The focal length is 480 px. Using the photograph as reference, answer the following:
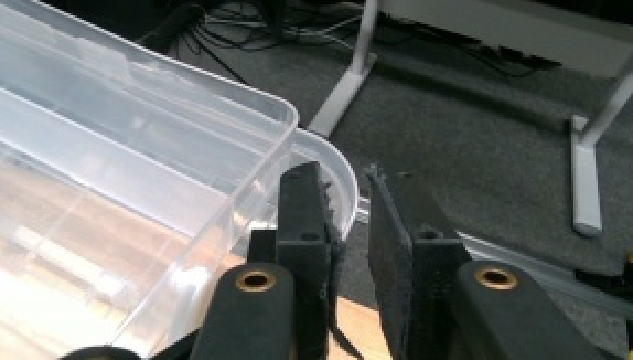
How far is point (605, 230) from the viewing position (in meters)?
1.296

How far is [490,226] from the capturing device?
125.3 centimetres

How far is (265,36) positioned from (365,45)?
0.399 meters

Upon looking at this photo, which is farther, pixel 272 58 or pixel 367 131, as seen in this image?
pixel 272 58

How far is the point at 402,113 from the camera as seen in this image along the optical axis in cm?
151.8

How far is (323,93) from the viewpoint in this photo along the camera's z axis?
1.533 metres

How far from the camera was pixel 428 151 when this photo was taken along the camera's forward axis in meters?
1.417

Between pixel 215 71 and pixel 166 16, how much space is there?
0.238 meters

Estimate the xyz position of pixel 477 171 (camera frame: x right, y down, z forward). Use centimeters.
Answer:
(46.0, -2.6, 138.4)

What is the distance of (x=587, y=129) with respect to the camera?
1.453 meters

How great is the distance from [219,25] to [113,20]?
0.400 metres

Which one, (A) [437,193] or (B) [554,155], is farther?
(B) [554,155]

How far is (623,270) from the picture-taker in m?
1.213

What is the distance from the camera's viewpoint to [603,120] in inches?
55.46

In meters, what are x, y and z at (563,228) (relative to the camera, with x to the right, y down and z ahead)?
(0.652, 0.128, 1.281)

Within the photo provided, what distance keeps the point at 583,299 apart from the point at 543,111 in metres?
0.726

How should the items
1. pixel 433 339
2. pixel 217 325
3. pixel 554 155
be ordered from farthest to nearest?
pixel 554 155 → pixel 433 339 → pixel 217 325

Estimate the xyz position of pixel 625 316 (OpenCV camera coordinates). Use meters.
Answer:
(0.696, 0.308, 1.099)

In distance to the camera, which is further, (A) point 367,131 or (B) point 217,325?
(A) point 367,131

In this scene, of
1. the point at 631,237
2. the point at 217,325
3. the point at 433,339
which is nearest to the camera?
the point at 217,325

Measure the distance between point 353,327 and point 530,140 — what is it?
137.5 centimetres

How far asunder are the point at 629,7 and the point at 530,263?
822 mm

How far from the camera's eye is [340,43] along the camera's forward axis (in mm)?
1737
